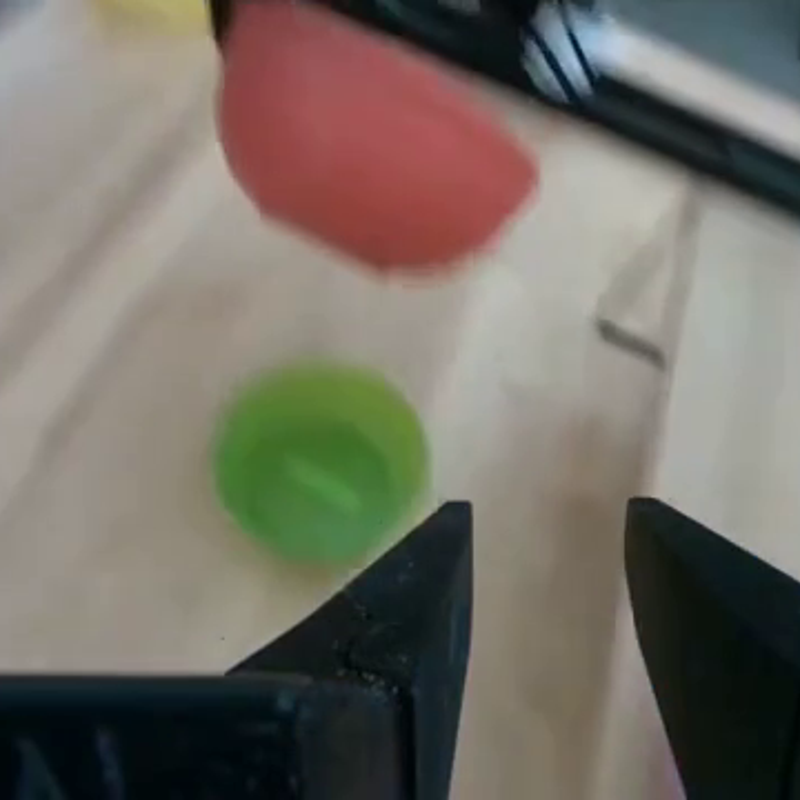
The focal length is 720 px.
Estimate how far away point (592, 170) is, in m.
0.65
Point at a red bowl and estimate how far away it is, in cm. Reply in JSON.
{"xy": [365, 143], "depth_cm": 27.2}
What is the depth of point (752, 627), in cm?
6.7
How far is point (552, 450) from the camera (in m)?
0.49
